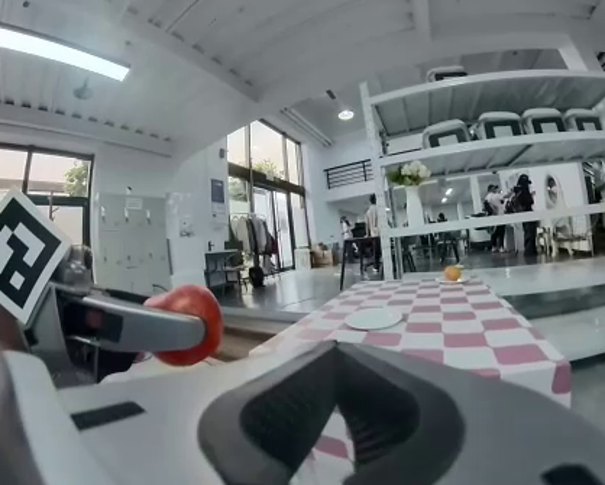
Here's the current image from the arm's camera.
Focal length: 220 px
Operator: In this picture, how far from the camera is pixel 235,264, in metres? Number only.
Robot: 4.028
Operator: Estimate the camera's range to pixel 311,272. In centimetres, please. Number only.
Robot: 494.9
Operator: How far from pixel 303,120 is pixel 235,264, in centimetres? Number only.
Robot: 412.3
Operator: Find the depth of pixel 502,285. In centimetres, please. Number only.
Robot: 89.7
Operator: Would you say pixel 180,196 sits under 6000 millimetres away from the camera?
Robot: yes
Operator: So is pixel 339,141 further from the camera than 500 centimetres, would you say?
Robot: yes
